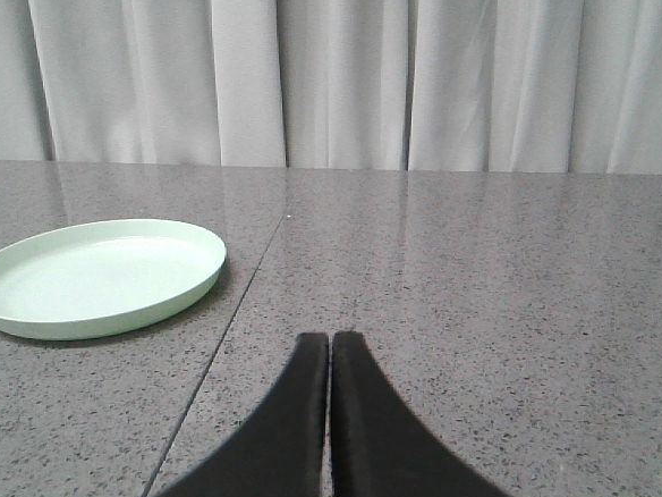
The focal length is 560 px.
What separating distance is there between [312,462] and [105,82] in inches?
31.77

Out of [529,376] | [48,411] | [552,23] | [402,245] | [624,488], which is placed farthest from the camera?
[552,23]

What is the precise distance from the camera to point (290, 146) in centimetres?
77.7

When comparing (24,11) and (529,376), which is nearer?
(529,376)

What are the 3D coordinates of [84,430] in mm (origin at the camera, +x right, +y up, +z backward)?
(-124, -92, -287)

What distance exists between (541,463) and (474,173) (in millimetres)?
533

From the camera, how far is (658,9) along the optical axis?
0.67 m

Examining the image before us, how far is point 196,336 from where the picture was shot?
1.214 feet

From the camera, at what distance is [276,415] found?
8.3 centimetres

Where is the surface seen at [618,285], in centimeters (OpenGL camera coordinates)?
(22.4, -2.9, -43.8)

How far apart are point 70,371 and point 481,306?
273mm

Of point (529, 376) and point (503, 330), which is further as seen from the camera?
point (503, 330)

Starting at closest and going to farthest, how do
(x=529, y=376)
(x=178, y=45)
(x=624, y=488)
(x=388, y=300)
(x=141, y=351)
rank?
(x=624, y=488), (x=529, y=376), (x=141, y=351), (x=388, y=300), (x=178, y=45)

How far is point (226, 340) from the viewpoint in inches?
14.34

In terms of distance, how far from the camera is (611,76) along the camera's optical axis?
72.1 centimetres

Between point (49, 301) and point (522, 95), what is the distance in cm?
59.4

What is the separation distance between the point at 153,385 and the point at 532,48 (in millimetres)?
610

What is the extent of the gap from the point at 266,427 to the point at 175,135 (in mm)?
750

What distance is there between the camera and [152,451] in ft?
0.90

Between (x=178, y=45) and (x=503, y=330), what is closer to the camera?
(x=503, y=330)

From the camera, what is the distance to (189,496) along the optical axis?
6.2 centimetres

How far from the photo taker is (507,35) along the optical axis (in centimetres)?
72.1

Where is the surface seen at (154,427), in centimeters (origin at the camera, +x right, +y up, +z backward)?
(-9.0, -9.1, -29.0)
